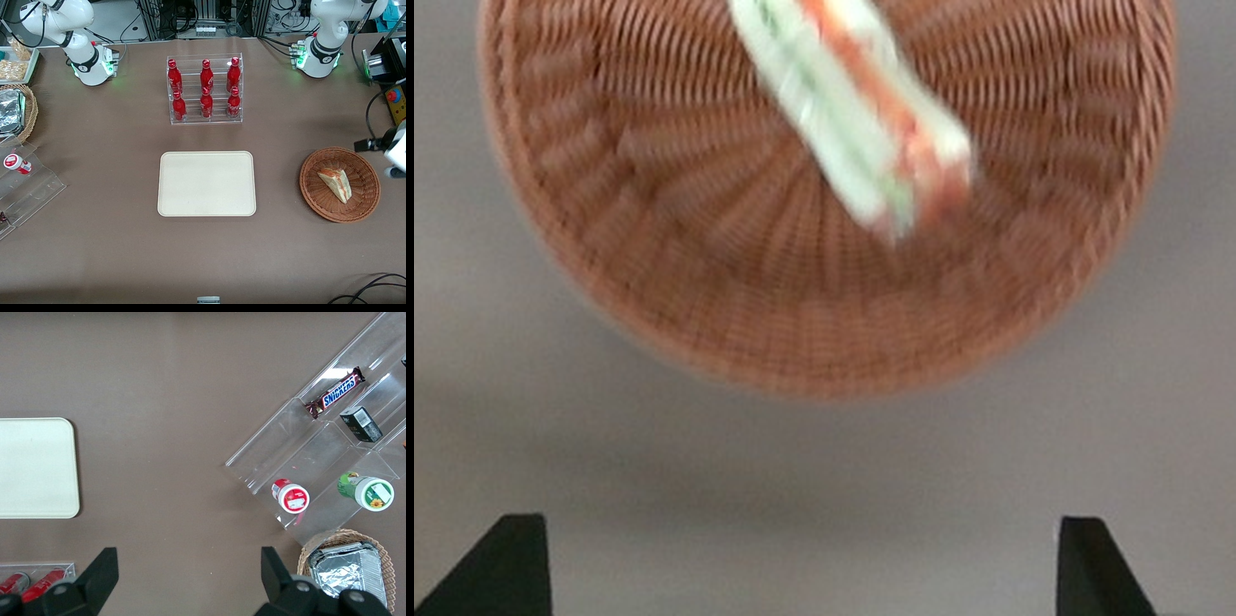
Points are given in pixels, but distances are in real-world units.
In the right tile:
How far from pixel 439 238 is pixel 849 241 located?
21.6 centimetres

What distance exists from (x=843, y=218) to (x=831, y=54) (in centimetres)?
11.7

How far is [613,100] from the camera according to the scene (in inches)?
16.15

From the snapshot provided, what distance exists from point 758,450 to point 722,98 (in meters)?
0.21

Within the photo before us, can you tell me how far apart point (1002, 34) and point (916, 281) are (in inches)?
5.06

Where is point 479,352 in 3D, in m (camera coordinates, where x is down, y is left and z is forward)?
(0.024, 0.190, 0.491)

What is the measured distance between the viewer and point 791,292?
44.3cm

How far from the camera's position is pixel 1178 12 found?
1.261ft

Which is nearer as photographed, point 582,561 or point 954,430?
point 954,430

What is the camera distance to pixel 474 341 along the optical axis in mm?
488

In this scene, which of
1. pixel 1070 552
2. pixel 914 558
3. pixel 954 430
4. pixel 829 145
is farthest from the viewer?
pixel 914 558

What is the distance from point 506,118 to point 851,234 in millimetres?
167

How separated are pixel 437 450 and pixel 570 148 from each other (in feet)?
0.74

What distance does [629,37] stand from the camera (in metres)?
0.40

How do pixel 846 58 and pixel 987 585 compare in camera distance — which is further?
pixel 987 585

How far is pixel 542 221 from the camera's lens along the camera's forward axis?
1.280 feet

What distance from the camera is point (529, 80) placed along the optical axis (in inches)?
14.78

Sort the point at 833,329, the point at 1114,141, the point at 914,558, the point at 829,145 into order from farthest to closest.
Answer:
the point at 914,558
the point at 833,329
the point at 1114,141
the point at 829,145

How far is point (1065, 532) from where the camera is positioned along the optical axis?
0.14 metres

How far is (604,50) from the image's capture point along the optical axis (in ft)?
1.32

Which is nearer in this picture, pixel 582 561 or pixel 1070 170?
pixel 1070 170

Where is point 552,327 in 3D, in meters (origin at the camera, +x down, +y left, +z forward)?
(0.010, 0.147, 0.481)

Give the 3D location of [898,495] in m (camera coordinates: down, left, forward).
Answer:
(0.109, -0.044, 0.516)
